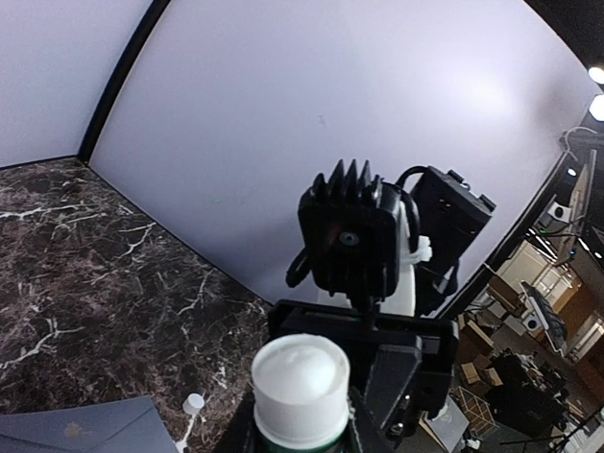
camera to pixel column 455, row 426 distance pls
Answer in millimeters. around 684 mm
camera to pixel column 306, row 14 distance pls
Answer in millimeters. around 616 mm
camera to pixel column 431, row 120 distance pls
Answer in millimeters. around 641 mm
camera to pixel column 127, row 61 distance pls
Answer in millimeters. around 674 mm
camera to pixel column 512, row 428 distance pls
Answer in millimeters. around 2544 mm
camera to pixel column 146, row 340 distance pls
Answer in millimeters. around 433 mm
